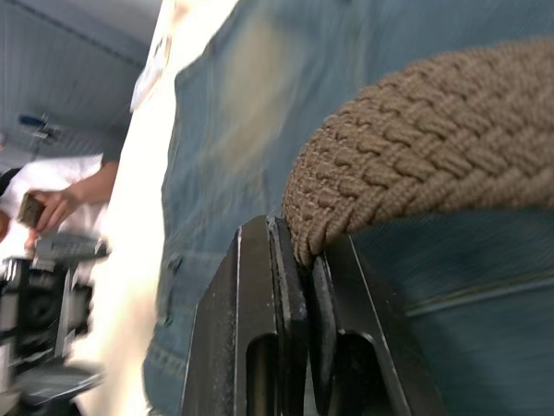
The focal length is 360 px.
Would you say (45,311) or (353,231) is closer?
(353,231)

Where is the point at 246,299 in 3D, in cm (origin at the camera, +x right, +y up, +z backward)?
(-0.5, -1.6, -6.1)

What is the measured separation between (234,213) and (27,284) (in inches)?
5.69

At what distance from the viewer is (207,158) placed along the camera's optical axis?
35.4cm

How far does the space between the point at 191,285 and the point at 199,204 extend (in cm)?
7.8

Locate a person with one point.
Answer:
(31, 214)

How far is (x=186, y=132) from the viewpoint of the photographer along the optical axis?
43.6 cm

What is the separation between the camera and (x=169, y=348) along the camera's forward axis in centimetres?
28.6

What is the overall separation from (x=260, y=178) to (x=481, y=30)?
15.7 centimetres

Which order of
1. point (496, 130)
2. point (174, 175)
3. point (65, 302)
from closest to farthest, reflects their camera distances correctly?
point (496, 130), point (65, 302), point (174, 175)

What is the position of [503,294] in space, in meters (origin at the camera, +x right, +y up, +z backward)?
(0.061, -0.023, -0.096)

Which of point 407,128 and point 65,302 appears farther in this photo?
point 65,302

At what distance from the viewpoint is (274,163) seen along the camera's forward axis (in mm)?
249

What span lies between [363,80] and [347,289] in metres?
0.156

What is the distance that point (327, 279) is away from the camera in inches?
2.52

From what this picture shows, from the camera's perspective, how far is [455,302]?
103 mm

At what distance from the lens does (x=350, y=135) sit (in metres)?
0.068

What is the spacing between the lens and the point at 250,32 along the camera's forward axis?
0.353m
